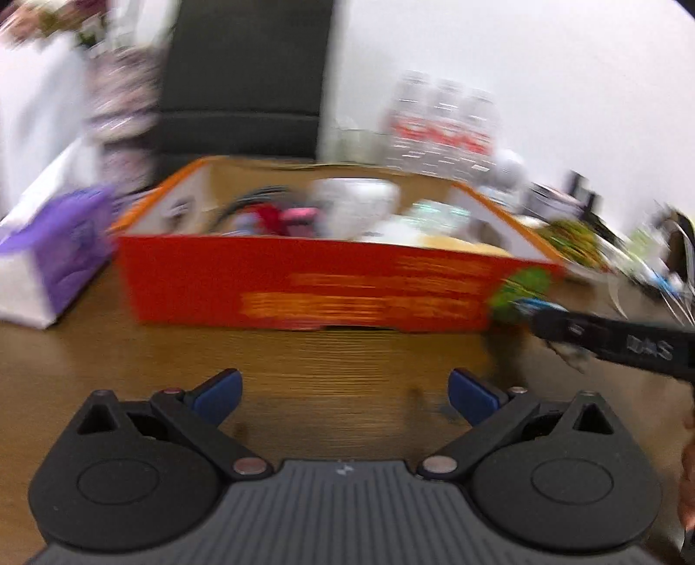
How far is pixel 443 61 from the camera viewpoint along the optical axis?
0.454 metres

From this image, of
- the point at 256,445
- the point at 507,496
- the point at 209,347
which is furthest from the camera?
the point at 209,347

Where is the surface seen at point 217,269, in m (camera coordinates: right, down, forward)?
(-0.075, -0.013, 0.179)

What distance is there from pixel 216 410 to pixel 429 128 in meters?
0.516

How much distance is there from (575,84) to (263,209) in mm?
726

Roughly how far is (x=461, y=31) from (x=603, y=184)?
1.714 ft

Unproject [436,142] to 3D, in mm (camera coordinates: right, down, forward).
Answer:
(152, -249, 489)

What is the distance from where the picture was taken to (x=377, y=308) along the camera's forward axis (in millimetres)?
213

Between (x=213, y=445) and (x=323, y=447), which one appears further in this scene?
(x=323, y=447)

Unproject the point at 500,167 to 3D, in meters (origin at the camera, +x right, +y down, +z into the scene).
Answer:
(0.279, -0.223, 0.510)

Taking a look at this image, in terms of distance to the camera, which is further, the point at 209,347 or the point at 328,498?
the point at 209,347

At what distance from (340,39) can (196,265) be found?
483mm

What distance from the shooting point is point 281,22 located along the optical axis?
32.3 centimetres

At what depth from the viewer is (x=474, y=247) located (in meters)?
0.244

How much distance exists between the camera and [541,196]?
1.852 ft

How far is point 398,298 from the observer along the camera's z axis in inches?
8.29

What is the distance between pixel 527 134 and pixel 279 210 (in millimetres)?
584

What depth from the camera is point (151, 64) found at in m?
0.339

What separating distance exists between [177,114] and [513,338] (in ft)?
1.606

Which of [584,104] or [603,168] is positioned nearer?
[584,104]

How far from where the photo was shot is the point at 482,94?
0.462m

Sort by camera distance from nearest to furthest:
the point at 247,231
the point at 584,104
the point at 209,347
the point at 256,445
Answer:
the point at 256,445 < the point at 209,347 < the point at 247,231 < the point at 584,104

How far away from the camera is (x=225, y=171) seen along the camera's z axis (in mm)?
355
